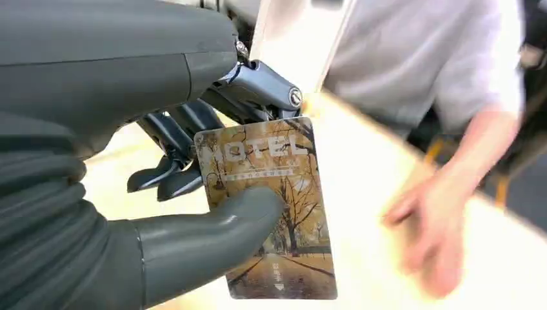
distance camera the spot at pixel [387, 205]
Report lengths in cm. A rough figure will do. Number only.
37
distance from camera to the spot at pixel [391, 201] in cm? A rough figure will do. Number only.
38
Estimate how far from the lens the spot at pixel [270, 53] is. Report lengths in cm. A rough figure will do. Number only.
35
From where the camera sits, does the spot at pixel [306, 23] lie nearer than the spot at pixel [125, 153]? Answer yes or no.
no
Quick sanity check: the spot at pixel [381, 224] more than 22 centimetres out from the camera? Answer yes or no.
yes
